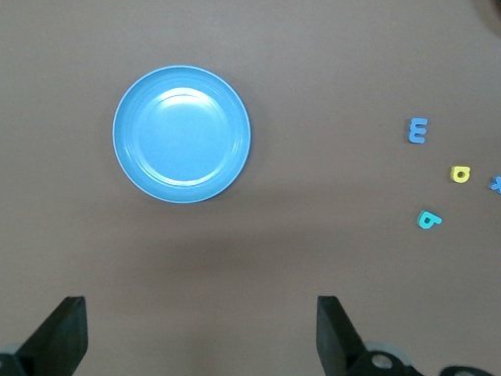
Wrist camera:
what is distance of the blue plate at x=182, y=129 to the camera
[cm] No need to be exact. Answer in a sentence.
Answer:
It's about 58 cm away.
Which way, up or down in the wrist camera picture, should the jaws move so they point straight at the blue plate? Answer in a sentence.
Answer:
It's up.
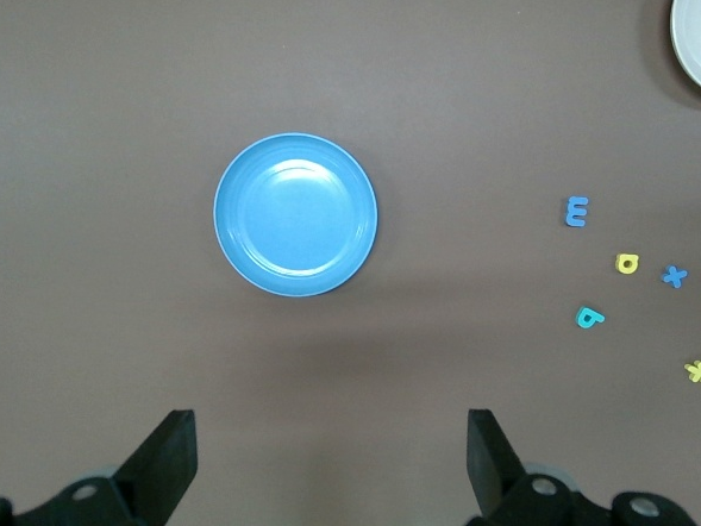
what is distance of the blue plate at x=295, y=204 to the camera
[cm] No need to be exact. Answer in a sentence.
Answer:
It's about 57 cm away.
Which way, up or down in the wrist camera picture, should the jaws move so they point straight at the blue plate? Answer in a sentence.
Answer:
It's up.
